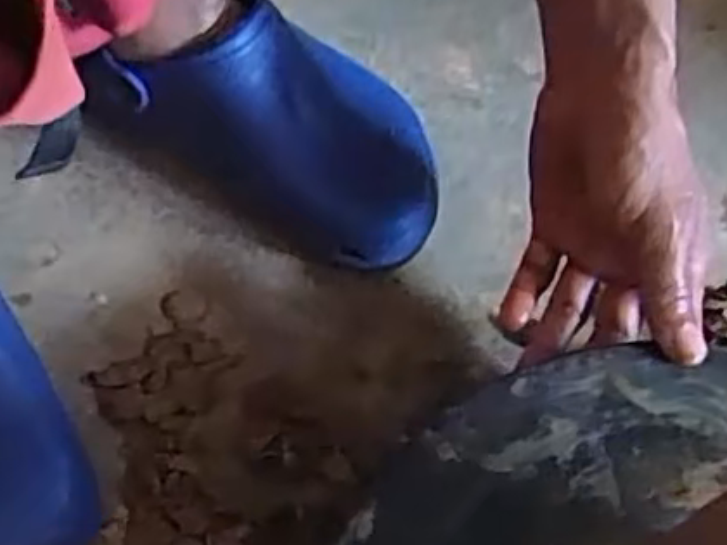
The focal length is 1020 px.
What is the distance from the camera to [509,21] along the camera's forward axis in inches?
26.63

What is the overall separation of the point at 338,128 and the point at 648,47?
0.547ft

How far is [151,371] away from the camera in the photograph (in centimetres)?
51.8

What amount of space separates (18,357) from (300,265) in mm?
164

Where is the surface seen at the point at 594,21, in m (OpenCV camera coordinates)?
(0.100, -0.107, 0.463)

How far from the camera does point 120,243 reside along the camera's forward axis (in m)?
0.560

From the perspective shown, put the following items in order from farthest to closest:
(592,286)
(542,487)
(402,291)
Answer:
(402,291) > (592,286) > (542,487)

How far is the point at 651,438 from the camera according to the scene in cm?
43.1

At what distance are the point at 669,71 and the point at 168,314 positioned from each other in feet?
0.886

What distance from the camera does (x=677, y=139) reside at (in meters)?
0.448

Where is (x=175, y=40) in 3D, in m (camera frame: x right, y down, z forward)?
(-0.094, -0.113, 0.528)

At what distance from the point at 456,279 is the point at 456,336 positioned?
3.3 centimetres

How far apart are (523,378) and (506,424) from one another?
2.4cm

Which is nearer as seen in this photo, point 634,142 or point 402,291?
point 634,142

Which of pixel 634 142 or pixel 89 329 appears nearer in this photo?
pixel 634 142

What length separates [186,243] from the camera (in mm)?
565

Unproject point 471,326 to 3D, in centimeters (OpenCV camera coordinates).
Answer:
(5.8, 3.0, 55.6)

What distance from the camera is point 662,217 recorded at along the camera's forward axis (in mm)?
442

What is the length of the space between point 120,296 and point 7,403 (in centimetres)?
10.7

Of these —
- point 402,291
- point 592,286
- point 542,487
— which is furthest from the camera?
point 402,291

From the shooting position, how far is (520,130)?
0.632 metres

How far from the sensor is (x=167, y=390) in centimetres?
51.1
